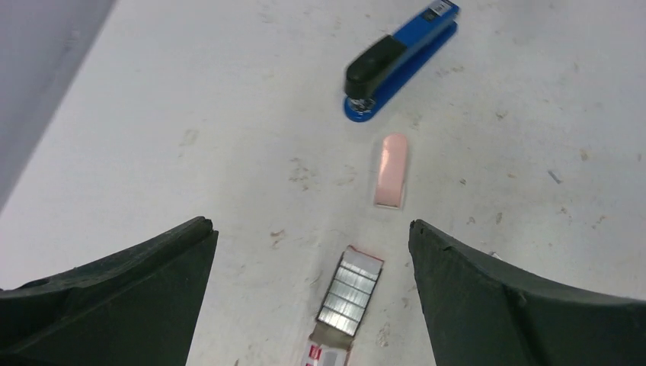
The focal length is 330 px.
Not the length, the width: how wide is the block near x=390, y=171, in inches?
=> 1.1 inches
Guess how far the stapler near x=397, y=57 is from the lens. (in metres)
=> 0.298 metres
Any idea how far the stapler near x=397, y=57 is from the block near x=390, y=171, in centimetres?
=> 10.5 centimetres
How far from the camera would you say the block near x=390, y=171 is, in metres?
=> 0.321 metres
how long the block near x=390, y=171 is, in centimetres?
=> 7.3 centimetres
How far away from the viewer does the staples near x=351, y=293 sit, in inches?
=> 11.7 inches
